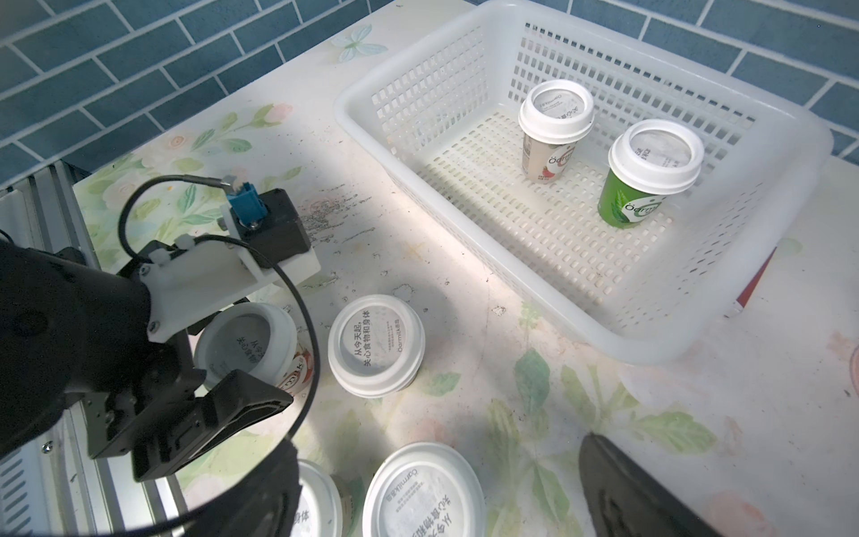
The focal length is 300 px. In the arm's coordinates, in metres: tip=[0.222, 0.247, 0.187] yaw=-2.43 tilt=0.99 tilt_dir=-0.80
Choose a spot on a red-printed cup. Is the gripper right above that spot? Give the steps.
Red-printed cup: pixel (251, 343)
Going straight down, the gripper lands at: (451, 456)
Gap right in the image ≈ -0.153 m
Gap up in the image ≈ 0.070 m
Image right, in the arm's axes = (cos(yaw), sin(yaw)) = (cos(-2.43), sin(-2.43)) = (-0.757, -0.653)
Image up, in the arm's axes = (-sin(yaw), cos(yaw)) = (0.653, -0.757)
Move = gap right × image right + gap up × image up = -0.153 × (-0.757, -0.653) + 0.070 × (0.653, -0.757) = (0.162, 0.047) m
Goal = tip + move = (0.222, 0.247) + (0.162, 0.047) = (0.384, 0.294) m
Length of the move = √(0.162² + 0.047²) = 0.169 m
Lined up (within 0.02 m)? 0.169 ≥ 0.02, so no
